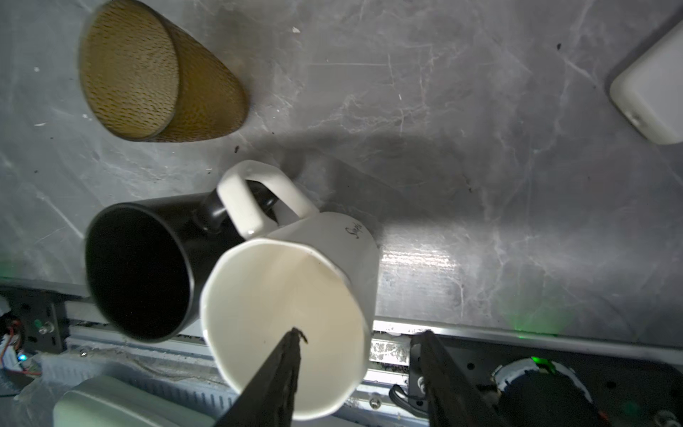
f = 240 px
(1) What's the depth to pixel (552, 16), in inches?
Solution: That's 6.4 inches.
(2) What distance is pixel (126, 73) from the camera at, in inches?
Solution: It's 6.4 inches away.
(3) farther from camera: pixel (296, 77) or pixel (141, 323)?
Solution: It would be pixel (296, 77).
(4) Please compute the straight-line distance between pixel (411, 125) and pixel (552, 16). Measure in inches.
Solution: Roughly 4.4 inches.
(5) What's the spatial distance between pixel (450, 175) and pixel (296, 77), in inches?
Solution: The distance is about 5.8 inches.
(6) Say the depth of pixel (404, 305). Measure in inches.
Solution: Its depth is about 8.4 inches.
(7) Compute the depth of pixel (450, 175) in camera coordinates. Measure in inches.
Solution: 7.5 inches.
